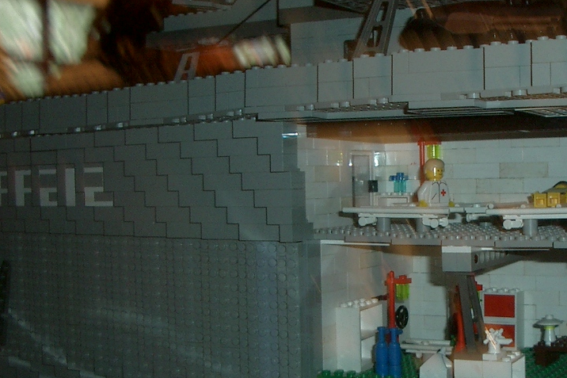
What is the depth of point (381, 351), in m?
0.57
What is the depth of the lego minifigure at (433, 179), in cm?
58.6
